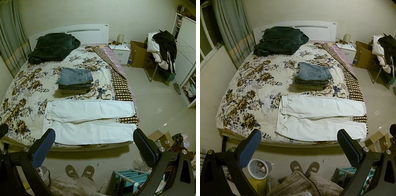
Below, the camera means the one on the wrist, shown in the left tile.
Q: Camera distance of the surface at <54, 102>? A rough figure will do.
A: Approximately 80 cm
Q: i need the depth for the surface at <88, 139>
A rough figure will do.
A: Approximately 66 cm
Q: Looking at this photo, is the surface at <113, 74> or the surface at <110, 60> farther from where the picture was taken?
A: The surface at <110, 60>
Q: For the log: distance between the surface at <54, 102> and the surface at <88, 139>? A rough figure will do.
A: Approximately 45 cm
